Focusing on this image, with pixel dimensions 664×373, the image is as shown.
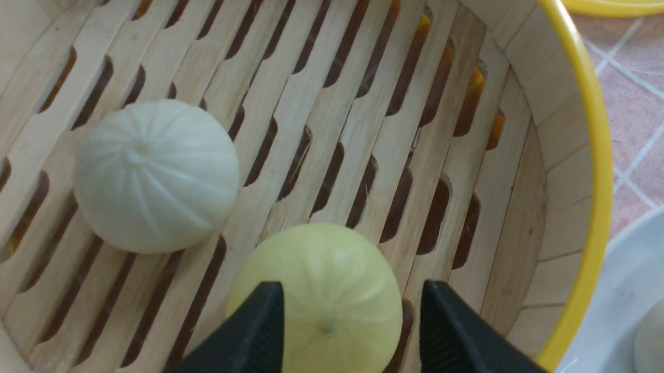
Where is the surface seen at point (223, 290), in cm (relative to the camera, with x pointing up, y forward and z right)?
(-3.5, 16.8, -4.0)

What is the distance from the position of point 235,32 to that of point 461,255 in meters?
0.129

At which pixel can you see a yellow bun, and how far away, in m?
(332, 280), 0.134 m

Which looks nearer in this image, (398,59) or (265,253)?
(265,253)

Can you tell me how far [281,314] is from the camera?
0.372 feet

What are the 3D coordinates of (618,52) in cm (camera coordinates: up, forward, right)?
(7.1, 23.8, 14.3)

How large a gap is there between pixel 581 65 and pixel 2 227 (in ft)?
0.683

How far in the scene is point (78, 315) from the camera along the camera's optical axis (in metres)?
0.161

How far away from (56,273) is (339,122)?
11.6cm

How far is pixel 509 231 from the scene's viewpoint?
7.03 inches

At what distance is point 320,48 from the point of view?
0.197m

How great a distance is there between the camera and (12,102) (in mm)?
175

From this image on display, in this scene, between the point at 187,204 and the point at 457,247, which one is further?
the point at 457,247

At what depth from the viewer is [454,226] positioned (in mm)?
179

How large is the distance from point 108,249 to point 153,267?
1.8 centimetres

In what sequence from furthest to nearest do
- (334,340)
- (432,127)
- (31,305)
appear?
(432,127) → (31,305) → (334,340)

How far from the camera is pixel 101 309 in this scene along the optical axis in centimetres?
16.4

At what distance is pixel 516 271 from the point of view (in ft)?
0.570
